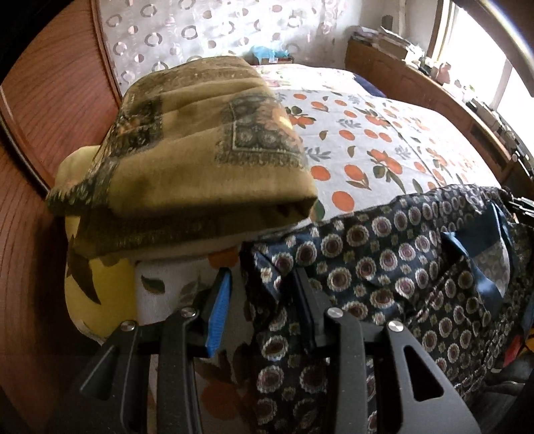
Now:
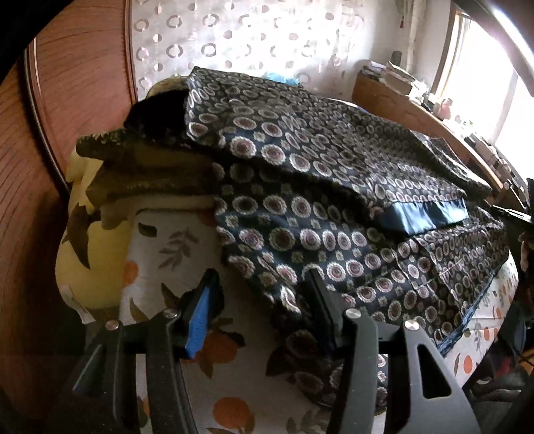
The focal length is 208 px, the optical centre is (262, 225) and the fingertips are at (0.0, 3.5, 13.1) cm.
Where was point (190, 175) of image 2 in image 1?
[190, 221]
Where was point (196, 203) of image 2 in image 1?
[202, 248]
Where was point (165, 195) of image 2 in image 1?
[163, 245]
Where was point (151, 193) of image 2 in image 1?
[146, 245]
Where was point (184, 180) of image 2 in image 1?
[184, 227]
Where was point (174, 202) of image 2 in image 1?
[175, 251]
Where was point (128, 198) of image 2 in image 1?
[121, 251]
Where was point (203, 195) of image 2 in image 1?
[208, 239]
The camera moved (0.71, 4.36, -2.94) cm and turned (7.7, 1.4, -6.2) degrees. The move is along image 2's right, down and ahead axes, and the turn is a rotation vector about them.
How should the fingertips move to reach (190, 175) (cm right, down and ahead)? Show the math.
In image 1: (190, 221)
Lens distortion: small
Corrected for the turn = (190, 221) rotated by (-7.7, -1.4, 6.2) degrees = (183, 241)
Shift in y = 241 - 175 = 66 px
Pixels from centre = 241 - 225 = 16 px
Depth = (focal length * move down - pixels from centre * move ahead) / shift = (208 * 4.36 - 16 * (-2.94)) / 66 = (906.88 - (-47.04)) / 66 = 953.92 / 66 = 14.5 cm
Right of the camera ≈ -5.3 cm
Down from the camera ≈ -3.7 cm
Offset = (right, down, depth) - fingertips = (-5.3, -3.7, 14.5) - (0.0, 3.5, 13.1) = (-5.3, -7.2, 1.4) cm
Between the fingers? no
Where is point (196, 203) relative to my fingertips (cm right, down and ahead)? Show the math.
In image 1: (202, 248)
Lens distortion: small
Corrected for the turn = (202, 248) rotated by (-7.7, -1.4, 6.2) degrees = (191, 270)
Shift in y = 270 - 203 = 67 px
Pixels from centre = 270 - 225 = 45 px
Depth = (focal length * move down - pixels from centre * move ahead) / shift = (208 * 4.36 - 45 * (-2.94)) / 67 = (906.88 - (-132.3)) / 67 = 1039.18 / 67 = 15.5 cm
Right of the camera ≈ -5.1 cm
Down from the camera ≈ -1.7 cm
Offset = (right, down, depth) - fingertips = (-5.1, -1.7, 15.5) - (0.0, 3.5, 13.1) = (-5.1, -5.2, 2.4) cm
Between the fingers? no
